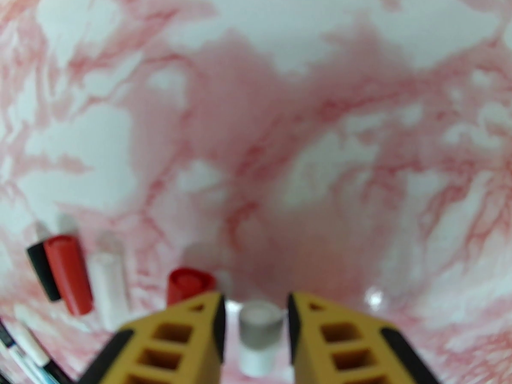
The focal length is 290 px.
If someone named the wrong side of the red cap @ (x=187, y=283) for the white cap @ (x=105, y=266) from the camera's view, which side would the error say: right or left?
right

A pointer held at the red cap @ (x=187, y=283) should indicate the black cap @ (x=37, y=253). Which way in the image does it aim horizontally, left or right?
left

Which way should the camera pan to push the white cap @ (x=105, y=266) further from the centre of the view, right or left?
right

